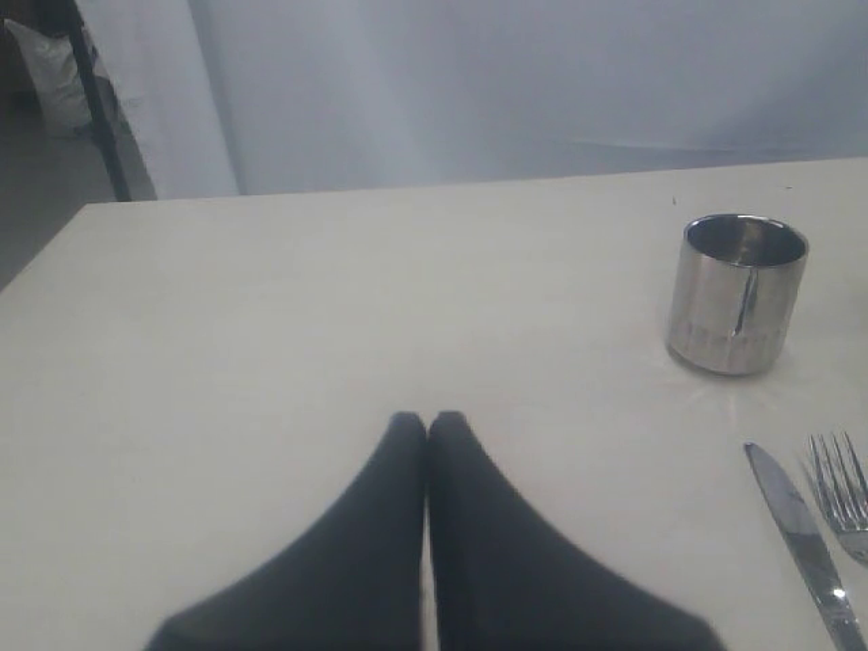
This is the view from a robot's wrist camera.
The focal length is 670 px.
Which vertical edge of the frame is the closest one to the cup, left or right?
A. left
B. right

B. right

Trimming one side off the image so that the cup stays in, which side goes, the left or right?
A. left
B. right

A. left

